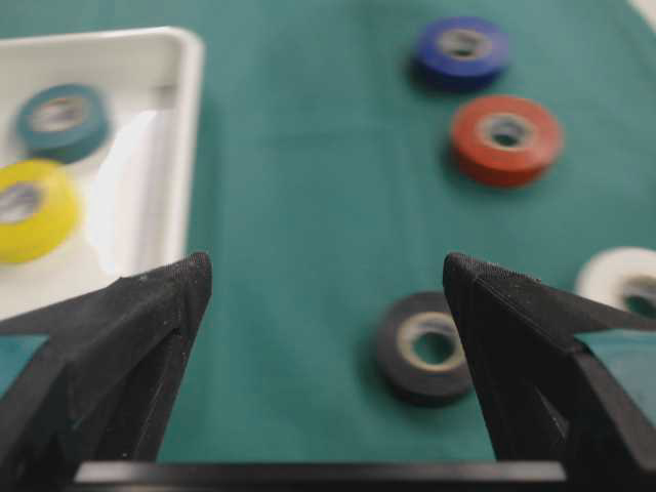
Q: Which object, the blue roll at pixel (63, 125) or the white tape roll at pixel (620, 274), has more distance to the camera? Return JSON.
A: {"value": "blue roll"}
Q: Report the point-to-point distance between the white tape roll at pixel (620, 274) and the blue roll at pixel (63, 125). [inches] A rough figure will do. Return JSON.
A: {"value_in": 16}
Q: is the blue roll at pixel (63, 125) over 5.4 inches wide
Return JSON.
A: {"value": false}
